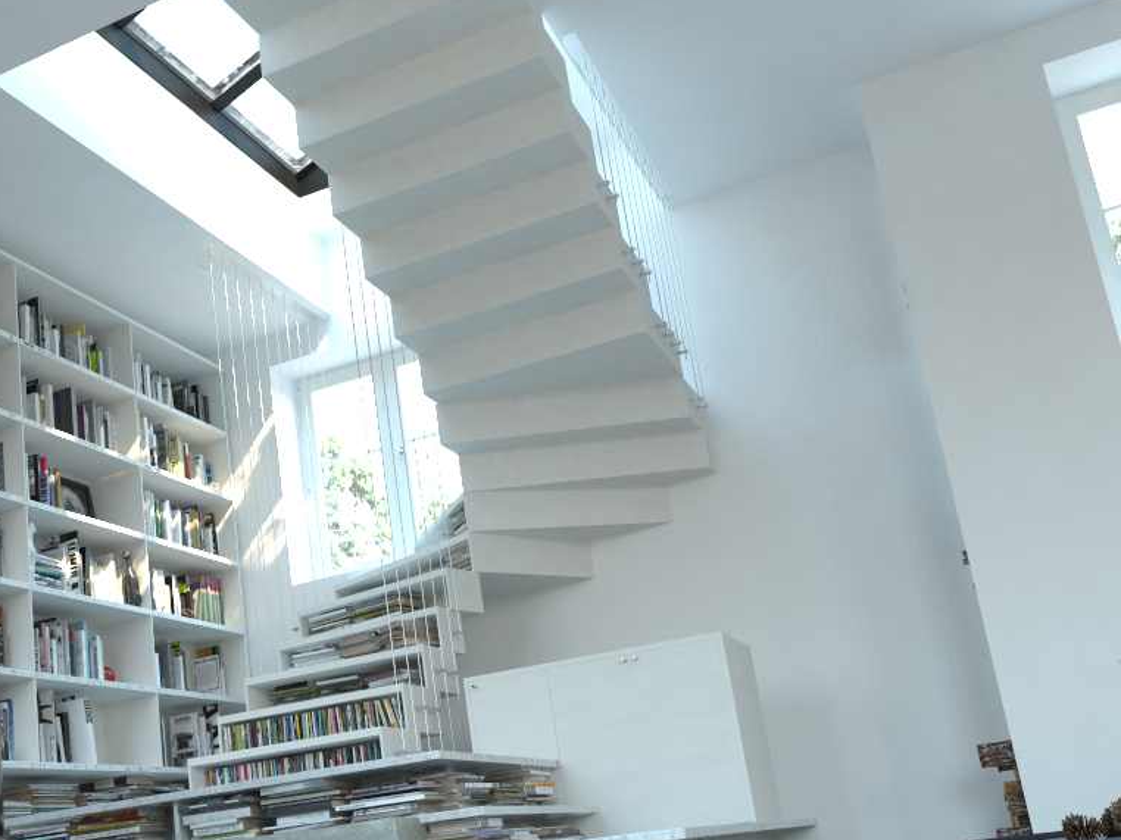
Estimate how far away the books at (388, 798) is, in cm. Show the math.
Opposite edges: (348, 803), (437, 793)
True size: about 27.4 cm
Size in the image = sqrt((437 - 348)^2 + (803 - 793)^2) = 90 px
Focal length: about 1300 px
Depth = focal length * true size / size in the image = 1300 * 27.4 / 90 = 395.8 cm
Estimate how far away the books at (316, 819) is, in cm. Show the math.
Opposite edges: (275, 823), (349, 817)
True size: about 23.2 cm
Size in the image = sqrt((349 - 275)^2 + (823 - 817)^2) = 74 px
Depth = focal length * true size / size in the image = 1300 * 23.2 / 74 = 407.6 cm
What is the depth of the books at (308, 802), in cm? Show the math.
Opposite edges: (261, 803), (345, 800)
True size: about 26.5 cm
Size in the image = sqrt((345 - 261)^2 + (803 - 800)^2) = 84 px
Depth = focal length * true size / size in the image = 1300 * 26.5 / 84 = 410.1 cm
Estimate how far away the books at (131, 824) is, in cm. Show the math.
Opposite edges: (71, 830), (166, 824)
True size: about 32.1 cm
Size in the image = sqrt((166 - 71)^2 + (830 - 824)^2) = 95 px
Depth = focal length * true size / size in the image = 1300 * 32.1 / 95 = 439.3 cm
